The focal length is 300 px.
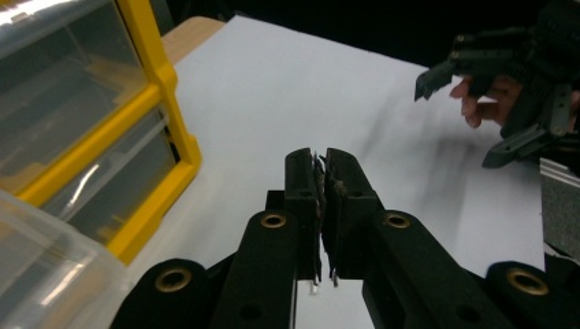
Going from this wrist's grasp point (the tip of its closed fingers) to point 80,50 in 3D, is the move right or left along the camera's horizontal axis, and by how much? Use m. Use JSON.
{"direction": "left", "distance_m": 0.129}

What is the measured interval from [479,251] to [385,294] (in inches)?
10.80

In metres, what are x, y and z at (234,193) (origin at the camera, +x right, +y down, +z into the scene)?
(-0.058, 0.030, 0.311)

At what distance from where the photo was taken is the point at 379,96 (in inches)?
16.24

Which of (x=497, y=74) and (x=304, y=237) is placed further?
(x=497, y=74)

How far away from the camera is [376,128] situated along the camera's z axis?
1.234 ft

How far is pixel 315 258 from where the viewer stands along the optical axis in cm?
8.0

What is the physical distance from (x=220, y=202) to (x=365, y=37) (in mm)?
481

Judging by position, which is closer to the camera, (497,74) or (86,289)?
(86,289)

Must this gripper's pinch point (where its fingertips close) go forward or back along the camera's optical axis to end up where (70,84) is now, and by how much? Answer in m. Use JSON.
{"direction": "forward", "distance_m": 0.057}

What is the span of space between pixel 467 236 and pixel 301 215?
28.1 centimetres

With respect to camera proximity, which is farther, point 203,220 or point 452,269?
point 203,220

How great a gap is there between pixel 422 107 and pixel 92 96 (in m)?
0.376

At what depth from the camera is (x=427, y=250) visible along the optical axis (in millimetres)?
63

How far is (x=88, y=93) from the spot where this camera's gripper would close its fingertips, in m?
0.160

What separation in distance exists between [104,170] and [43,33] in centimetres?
9.2

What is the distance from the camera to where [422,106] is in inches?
15.93

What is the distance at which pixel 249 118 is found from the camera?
14.91 inches

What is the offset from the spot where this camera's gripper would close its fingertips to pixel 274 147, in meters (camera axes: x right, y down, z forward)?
(-0.028, -0.028, 0.237)

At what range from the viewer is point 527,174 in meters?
0.342

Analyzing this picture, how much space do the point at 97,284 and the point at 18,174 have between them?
0.136 metres

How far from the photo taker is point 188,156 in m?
0.291

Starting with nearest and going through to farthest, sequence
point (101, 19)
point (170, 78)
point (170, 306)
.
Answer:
point (170, 306)
point (101, 19)
point (170, 78)

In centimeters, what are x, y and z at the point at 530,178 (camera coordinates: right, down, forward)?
(27.6, 1.6, 33.9)

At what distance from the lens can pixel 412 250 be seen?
6.3 centimetres

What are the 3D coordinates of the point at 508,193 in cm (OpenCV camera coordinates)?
(24.1, 3.2, 32.6)

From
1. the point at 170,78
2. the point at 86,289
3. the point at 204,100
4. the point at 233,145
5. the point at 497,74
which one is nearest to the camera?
the point at 86,289
